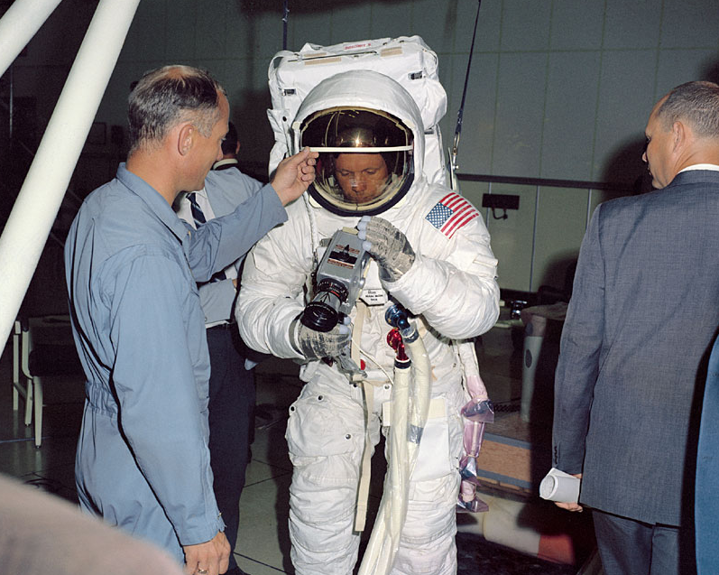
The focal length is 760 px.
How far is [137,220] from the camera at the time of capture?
1757 mm

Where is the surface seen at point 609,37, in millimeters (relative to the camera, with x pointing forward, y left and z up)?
(7185, -2358, 2358)

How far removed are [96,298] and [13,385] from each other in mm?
4195

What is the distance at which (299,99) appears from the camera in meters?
2.70

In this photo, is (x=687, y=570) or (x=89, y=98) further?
(x=687, y=570)

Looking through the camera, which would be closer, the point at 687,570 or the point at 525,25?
the point at 687,570

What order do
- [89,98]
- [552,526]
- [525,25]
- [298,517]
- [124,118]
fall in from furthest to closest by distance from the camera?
1. [124,118]
2. [525,25]
3. [552,526]
4. [298,517]
5. [89,98]

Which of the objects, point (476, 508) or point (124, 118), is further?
point (124, 118)

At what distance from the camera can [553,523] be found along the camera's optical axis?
3.49m

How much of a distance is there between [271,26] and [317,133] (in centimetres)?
739

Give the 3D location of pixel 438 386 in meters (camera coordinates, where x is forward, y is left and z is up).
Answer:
(2.56, -0.27, -0.34)

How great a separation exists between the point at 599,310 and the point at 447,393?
66cm

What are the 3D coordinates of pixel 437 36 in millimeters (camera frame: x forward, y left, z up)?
(8213, -847, 2709)

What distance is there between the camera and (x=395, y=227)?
7.37ft

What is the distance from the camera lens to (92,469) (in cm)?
184

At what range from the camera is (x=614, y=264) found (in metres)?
2.07

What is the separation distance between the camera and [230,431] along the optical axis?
9.90 feet

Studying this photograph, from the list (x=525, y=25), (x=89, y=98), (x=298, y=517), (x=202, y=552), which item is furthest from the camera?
(x=525, y=25)

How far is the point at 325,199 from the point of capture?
248 centimetres

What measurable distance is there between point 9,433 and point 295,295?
10.7ft

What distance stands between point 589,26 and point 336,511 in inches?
245

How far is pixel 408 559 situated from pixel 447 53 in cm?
665

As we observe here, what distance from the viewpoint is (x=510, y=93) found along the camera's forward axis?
26.0ft
